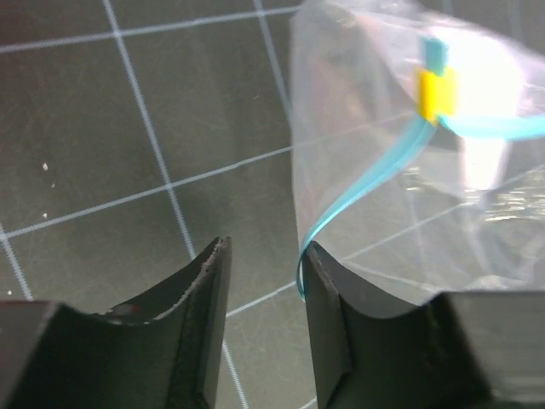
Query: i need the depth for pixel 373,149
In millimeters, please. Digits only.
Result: 302
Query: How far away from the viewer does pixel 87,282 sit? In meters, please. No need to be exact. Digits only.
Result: 0.22
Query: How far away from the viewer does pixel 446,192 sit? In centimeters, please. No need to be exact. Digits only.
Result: 34
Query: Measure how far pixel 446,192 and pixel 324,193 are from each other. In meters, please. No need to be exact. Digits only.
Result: 0.14
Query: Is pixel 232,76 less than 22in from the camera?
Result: yes
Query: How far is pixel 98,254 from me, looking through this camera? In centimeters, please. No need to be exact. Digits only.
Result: 22
